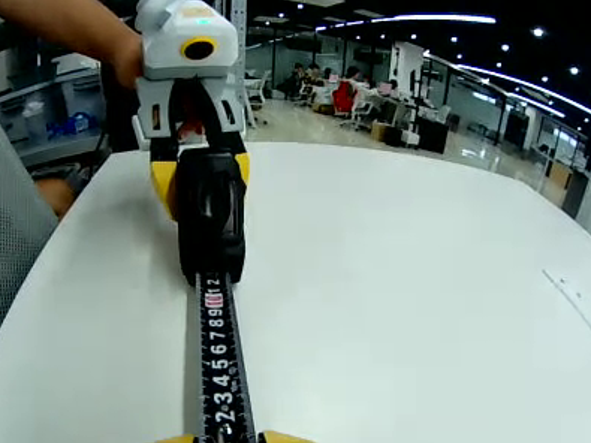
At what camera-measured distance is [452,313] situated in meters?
0.228

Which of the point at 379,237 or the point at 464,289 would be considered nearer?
the point at 464,289

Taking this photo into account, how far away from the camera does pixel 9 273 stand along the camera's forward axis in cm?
19.1

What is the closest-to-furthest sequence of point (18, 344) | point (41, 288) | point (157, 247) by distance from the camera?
point (18, 344), point (41, 288), point (157, 247)

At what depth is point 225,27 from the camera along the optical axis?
21.3 centimetres

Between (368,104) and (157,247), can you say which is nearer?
(157,247)

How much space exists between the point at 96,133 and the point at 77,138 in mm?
76

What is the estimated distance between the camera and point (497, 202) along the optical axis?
0.546 metres

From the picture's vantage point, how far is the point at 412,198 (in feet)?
1.452

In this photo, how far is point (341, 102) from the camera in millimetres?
5062

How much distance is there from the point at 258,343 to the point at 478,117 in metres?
6.807

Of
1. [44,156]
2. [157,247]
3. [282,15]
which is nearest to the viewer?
[157,247]

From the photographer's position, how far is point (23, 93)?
87.9cm

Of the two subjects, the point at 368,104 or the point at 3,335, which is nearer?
the point at 3,335

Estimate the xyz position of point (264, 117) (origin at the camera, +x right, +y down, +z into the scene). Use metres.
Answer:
(-0.435, -1.665, 4.841)

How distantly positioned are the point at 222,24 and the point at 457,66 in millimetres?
6855

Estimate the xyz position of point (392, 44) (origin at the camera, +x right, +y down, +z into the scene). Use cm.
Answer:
(212.8, -368.4, 556.5)

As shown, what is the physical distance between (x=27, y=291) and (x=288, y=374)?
0.690ft

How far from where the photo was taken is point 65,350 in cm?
14.1

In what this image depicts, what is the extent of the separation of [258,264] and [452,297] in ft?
0.561

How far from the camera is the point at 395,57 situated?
5.440m

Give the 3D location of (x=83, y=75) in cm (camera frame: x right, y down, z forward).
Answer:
(-78.4, -64.0, 96.2)

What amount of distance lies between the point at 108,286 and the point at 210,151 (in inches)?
4.92
